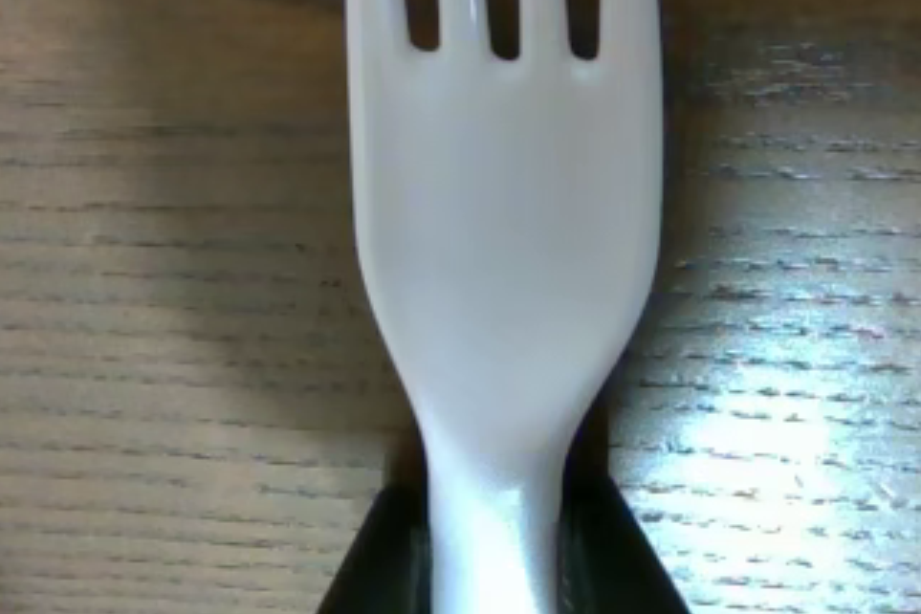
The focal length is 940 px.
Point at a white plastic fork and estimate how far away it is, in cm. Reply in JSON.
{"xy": [509, 147], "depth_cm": 7.7}
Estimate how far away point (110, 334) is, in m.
0.09
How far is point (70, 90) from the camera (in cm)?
8.1
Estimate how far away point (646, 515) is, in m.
0.10
